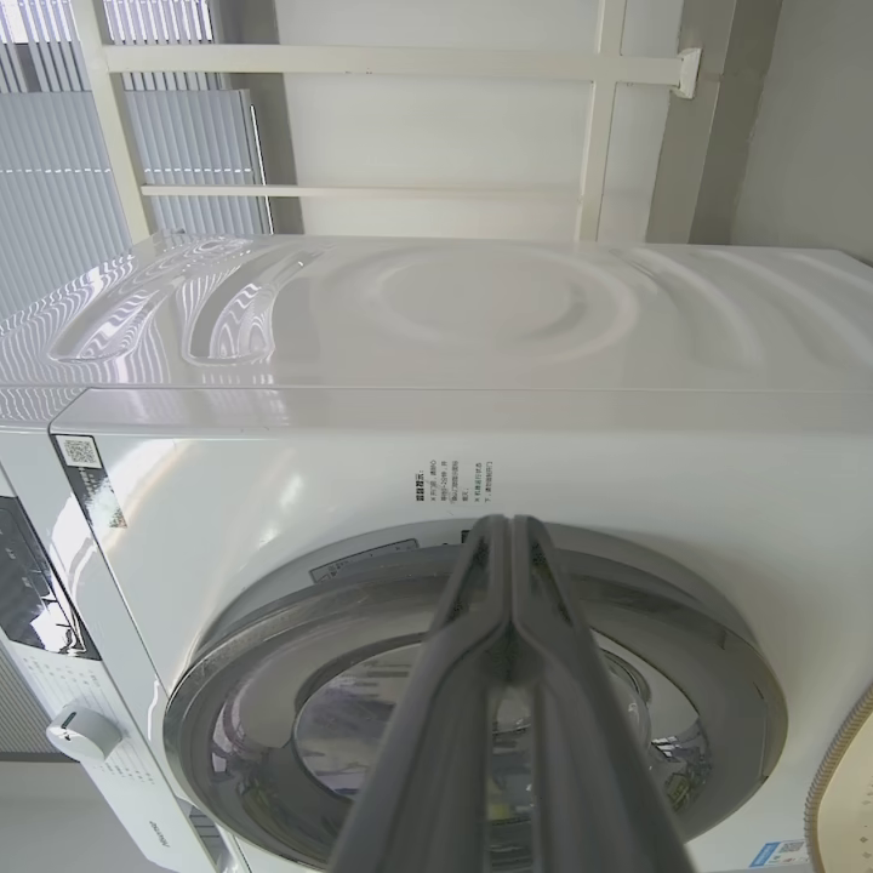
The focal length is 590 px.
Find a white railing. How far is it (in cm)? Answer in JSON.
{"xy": [603, 68], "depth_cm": 89.3}
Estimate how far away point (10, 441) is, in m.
0.31
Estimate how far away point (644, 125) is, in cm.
100.1
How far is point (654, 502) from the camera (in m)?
0.35
